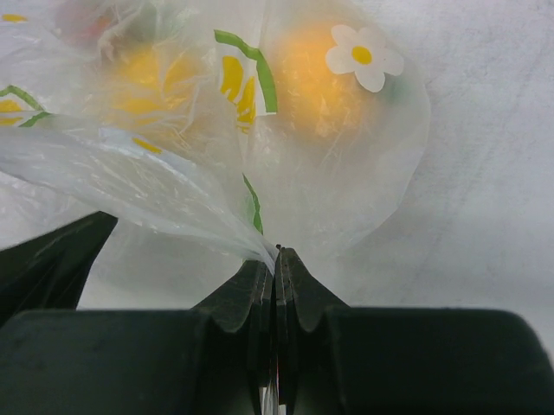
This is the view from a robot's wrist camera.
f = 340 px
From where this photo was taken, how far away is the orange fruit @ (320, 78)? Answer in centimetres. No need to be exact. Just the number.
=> 25
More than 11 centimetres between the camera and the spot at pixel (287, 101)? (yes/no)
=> yes
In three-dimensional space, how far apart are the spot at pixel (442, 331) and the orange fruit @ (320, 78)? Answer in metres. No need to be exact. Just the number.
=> 0.24
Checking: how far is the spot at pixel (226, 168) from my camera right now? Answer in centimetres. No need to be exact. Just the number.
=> 27
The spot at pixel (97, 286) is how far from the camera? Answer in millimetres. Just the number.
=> 323
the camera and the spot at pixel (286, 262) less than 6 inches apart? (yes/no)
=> yes
